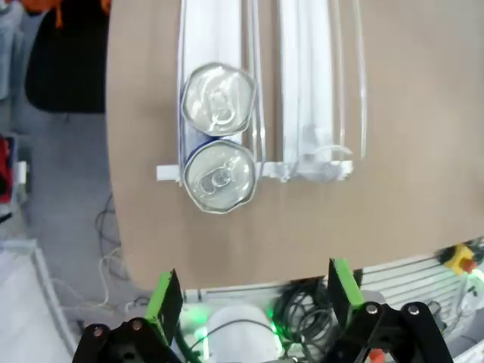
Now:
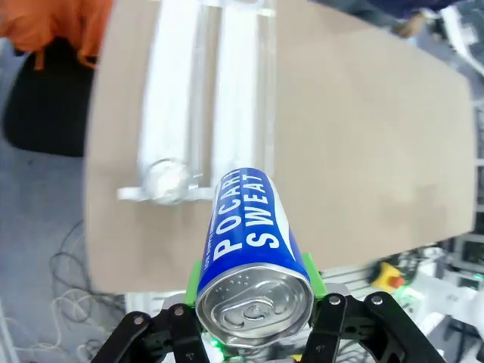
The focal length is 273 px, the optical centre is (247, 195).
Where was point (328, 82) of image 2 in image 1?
[422, 24]
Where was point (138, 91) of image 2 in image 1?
[173, 32]
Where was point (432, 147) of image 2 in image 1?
out of view
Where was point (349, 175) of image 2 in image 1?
[444, 144]
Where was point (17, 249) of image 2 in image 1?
[61, 210]
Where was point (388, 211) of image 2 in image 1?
[477, 189]
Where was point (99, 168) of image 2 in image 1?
[126, 139]
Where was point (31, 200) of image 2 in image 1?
[72, 158]
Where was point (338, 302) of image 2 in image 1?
on the gripper
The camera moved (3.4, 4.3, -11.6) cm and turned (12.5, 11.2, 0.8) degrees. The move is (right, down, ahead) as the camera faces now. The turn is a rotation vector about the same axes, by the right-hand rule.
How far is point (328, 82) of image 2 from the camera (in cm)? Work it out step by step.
Match in image 1: (422, 24)
Lens distortion: too large to triangulate
Depth: about 52.6 cm
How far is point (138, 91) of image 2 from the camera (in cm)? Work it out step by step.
Match in image 1: (173, 32)
Lens distortion: too large to triangulate
Depth: about 40.4 cm
